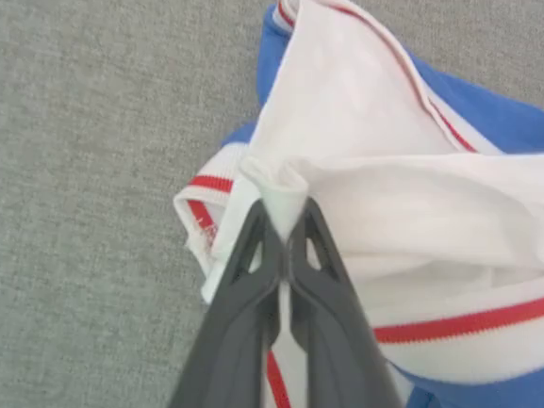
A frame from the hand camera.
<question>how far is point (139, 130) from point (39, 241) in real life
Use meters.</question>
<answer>0.041 meters.</answer>
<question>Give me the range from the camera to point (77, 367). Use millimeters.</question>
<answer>134 millimeters.</answer>
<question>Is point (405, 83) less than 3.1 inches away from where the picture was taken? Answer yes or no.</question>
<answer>No.</answer>
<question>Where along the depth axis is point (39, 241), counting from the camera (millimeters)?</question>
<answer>134 millimeters.</answer>
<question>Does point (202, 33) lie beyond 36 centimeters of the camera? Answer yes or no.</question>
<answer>No.</answer>
